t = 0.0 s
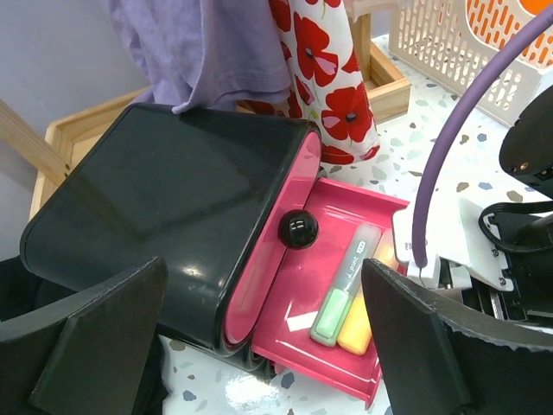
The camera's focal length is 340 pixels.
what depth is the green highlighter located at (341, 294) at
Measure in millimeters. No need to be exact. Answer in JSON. {"estimate_mm": 284}
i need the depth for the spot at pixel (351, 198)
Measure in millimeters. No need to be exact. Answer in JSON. {"estimate_mm": 331}
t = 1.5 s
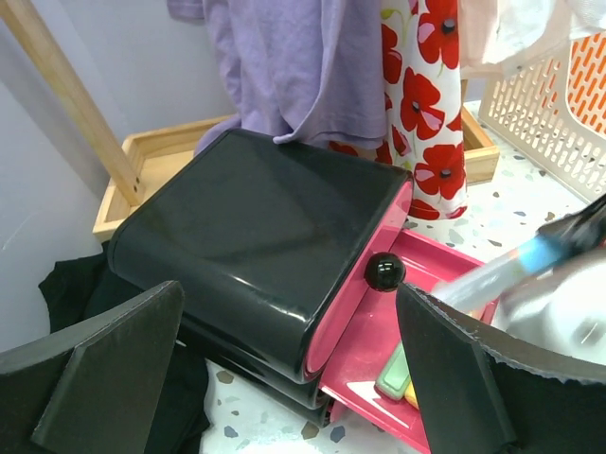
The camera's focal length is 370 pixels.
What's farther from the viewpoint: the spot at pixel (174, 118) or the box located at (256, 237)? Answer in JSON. {"estimate": "spot at pixel (174, 118)"}
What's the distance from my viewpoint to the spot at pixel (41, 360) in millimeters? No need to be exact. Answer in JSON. {"estimate_mm": 73}
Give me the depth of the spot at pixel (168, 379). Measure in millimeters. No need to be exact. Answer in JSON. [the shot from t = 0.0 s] {"estimate_mm": 357}
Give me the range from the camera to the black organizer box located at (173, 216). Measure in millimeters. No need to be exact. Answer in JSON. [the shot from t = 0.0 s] {"estimate_mm": 242}
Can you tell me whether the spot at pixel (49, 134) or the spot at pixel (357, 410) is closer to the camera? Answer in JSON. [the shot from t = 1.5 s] {"estimate": "spot at pixel (357, 410)"}
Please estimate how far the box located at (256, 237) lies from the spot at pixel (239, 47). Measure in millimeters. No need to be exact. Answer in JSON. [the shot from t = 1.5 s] {"estimate_mm": 281}
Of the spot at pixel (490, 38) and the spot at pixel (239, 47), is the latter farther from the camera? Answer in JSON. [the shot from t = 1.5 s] {"estimate": true}
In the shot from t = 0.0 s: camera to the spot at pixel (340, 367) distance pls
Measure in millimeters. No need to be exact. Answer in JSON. {"estimate_mm": 264}
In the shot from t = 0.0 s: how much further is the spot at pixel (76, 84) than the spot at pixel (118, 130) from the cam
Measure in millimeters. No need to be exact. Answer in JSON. {"estimate_mm": 276}
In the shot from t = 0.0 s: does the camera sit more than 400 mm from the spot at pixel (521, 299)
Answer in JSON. {"estimate": false}
